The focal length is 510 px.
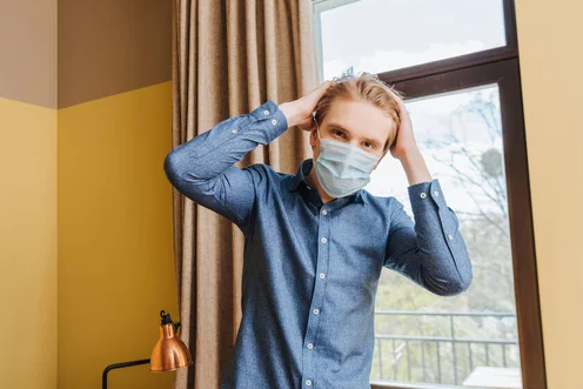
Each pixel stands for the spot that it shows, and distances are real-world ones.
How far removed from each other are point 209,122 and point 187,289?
0.64 meters

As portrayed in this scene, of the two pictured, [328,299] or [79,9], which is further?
[79,9]

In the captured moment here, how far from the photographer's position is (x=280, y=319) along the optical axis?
1.04 m

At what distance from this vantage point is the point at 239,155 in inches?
43.0

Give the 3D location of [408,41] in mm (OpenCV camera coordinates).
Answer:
(427, -558, 1867)

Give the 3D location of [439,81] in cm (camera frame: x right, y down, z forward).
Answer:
(50, -38, 174)

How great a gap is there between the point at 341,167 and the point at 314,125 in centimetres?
16

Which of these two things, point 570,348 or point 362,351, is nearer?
point 362,351

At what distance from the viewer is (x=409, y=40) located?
6.12 ft

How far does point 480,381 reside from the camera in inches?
67.1

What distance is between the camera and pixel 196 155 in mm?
1051

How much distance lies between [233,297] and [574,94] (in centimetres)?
127

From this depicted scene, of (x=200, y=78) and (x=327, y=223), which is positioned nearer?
(x=327, y=223)

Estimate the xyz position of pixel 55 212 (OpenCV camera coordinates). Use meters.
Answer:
(-1.18, 0.09, 2.54)

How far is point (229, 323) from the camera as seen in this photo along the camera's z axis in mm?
1853

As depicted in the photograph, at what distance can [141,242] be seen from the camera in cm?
226

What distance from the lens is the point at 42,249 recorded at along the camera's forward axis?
8.03 ft

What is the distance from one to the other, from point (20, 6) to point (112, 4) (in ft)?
1.47

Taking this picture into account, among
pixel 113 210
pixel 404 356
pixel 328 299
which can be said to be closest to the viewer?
pixel 328 299

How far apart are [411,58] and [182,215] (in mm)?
1035

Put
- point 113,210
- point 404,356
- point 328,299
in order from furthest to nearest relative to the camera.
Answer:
1. point 113,210
2. point 404,356
3. point 328,299

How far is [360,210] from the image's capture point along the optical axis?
115 centimetres

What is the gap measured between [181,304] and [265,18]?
3.61 ft
